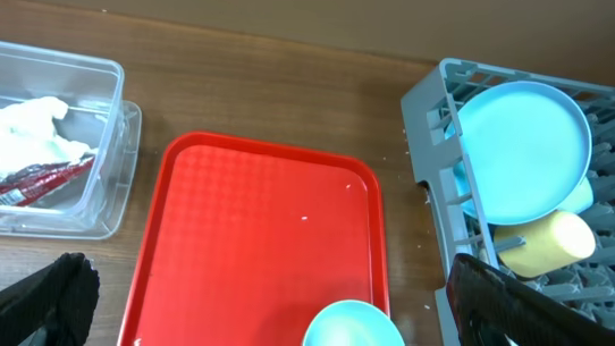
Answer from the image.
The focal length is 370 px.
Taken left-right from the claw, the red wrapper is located 0.256 m to the left.
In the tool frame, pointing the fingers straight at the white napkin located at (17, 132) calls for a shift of 0.285 m to the left and 0.096 m down.
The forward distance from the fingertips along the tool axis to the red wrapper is 0.255 m.
